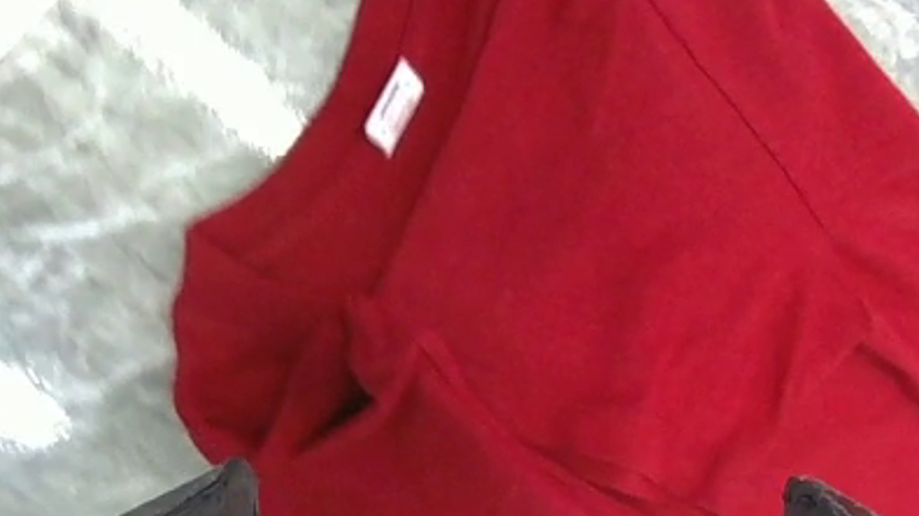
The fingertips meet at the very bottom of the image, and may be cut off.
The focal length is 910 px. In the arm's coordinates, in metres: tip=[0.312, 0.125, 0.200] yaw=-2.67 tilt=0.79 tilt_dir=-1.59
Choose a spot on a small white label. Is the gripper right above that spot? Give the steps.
Small white label: at (399, 101)
Going straight down, the gripper lands at: (313, 338)
Offset right in the image ≈ 0.031 m
Offset up in the image ≈ 0.078 m
Image right, in the arm's axes = (cos(yaw), sin(yaw)) = (cos(-2.67), sin(-2.67)) = (-0.891, -0.454)
Image up, in the arm's axes = (-sin(yaw), cos(yaw)) = (0.454, -0.891)
Move = offset right * image right + offset up * image up = 0.031 * (-0.891, -0.454) + 0.078 * (0.454, -0.891) = (0.008, -0.084) m
Target = tip + move = (0.312, 0.125) + (0.008, -0.084) = (0.320, 0.041) m
Length of the move = sqrt(0.008^2 + (-0.084)^2) = 0.084 m
Lined up (within 0.02 m)? 0.084 >= 0.02, so no
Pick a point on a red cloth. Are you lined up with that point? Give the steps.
Red cloth: at (661, 268)
Going straight down, the gripper lands at: (313, 338)
Offset right in the image ≈ 0.137 m
Offset up in the image ≈ 0.020 m
Image right, in the arm's axes = (cos(yaw), sin(yaw)) = (cos(-2.67), sin(-2.67)) = (-0.891, -0.454)
Image up, in the arm's axes = (-sin(yaw), cos(yaw)) = (0.454, -0.891)
Move = offset right * image right + offset up * image up = 0.137 * (-0.891, -0.454) + 0.020 * (0.454, -0.891) = (-0.113, -0.080) m
Target = tip + move = (0.312, 0.125) + (-0.113, -0.080) = (0.199, 0.045) m
Length of the move = sqrt((-0.113)^2 + (-0.080)^2) = 0.138 m
Lined up (within 0.02 m)? 0.138 >= 0.02, so no
